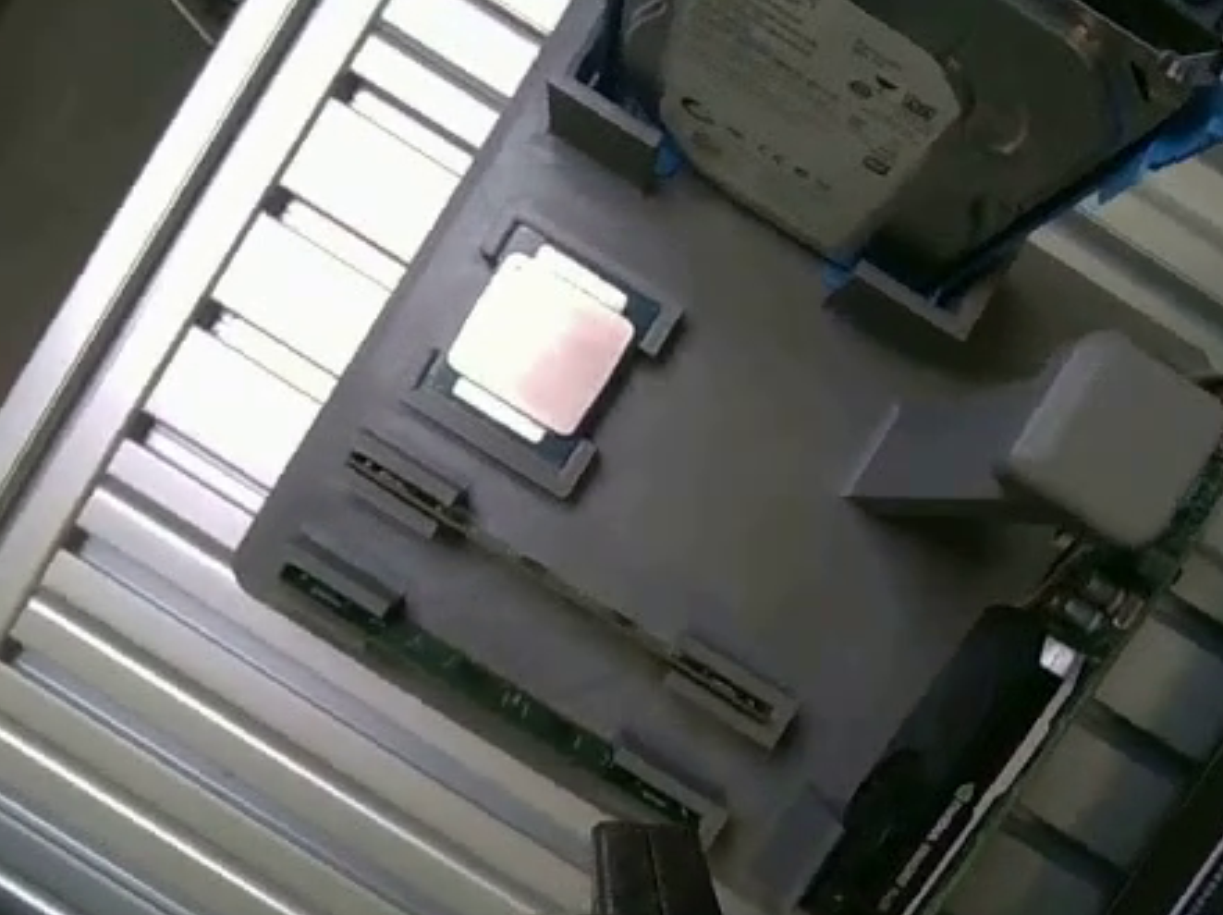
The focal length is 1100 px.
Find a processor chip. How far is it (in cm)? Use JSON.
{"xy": [539, 345], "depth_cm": 30.4}
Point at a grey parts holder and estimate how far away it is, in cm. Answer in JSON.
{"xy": [705, 575], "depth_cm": 32.0}
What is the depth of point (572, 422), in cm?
30.5
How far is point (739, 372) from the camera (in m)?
0.32
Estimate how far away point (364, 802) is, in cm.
33.7
